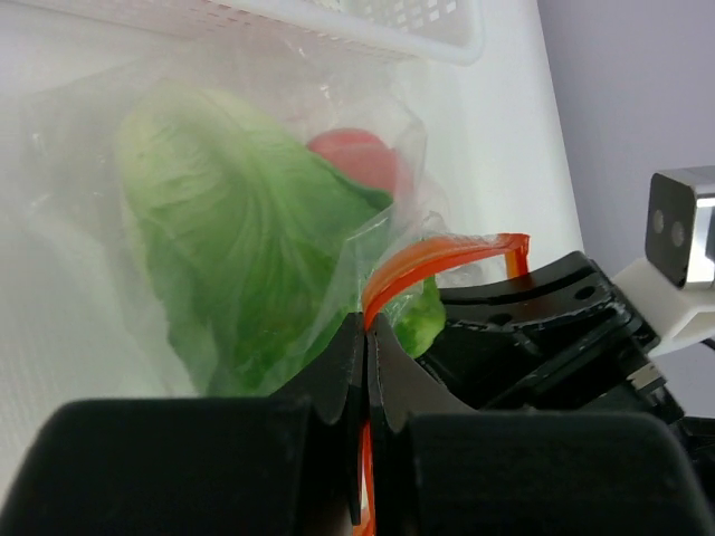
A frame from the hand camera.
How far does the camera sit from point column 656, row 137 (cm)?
About 59.9 centimeters.
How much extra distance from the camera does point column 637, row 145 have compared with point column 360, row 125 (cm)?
It's 24.2 centimeters farther away.
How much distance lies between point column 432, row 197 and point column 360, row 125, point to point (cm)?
My estimate is 10.3 centimeters.
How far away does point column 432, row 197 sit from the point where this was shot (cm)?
42.8 centimeters.
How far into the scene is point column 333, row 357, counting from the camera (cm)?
10.3 centimeters or so.
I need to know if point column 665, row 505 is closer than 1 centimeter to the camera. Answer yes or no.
no
